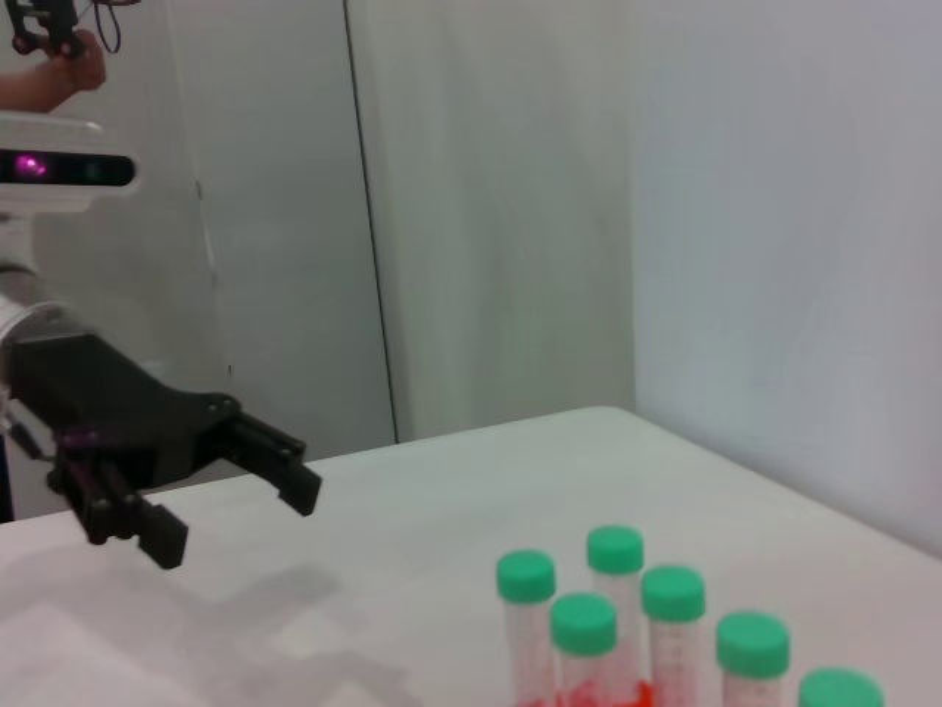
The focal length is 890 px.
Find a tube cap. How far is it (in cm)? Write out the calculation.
Pixel: (617, 553)
Edges: (588, 550), (642, 550)
Span in the image = 642 - 588 = 54 px
Physical span ~ 1.9 cm
Distance from the camera = focal length * physical span / span in the image = 890 * 1.9 / 54 = 31.3 cm
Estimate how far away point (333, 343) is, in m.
1.793
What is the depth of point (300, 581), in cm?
58.7
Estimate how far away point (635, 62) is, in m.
0.769
